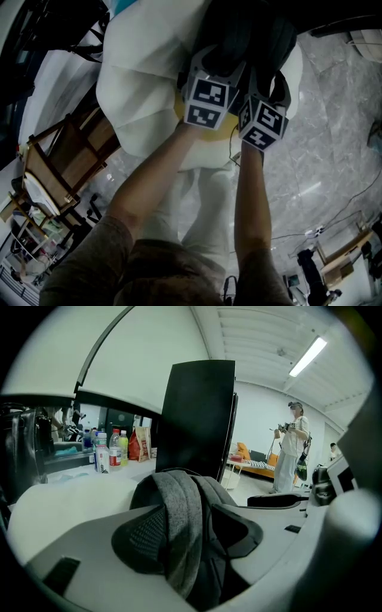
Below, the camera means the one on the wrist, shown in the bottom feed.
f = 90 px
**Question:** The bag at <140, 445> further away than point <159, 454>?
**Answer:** Yes.

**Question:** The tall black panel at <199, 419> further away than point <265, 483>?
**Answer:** No.

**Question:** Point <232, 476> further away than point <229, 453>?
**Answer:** No.

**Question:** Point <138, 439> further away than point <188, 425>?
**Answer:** Yes.

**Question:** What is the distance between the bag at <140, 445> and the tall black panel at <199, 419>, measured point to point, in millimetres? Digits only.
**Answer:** 446

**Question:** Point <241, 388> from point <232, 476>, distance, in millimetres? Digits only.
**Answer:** 2614

